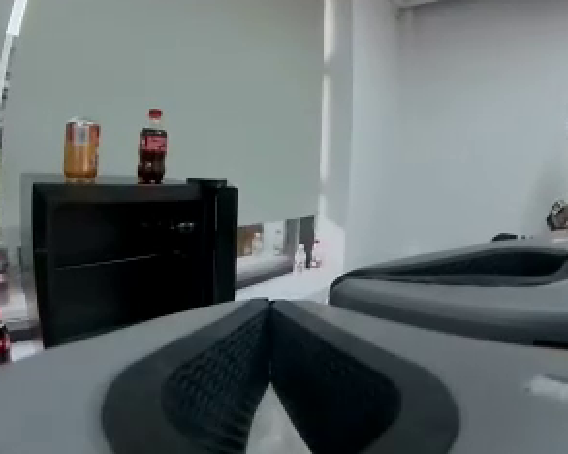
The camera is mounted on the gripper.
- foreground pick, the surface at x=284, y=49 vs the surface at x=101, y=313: The surface at x=101, y=313
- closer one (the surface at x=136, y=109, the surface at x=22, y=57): The surface at x=22, y=57
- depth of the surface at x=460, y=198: 247 cm
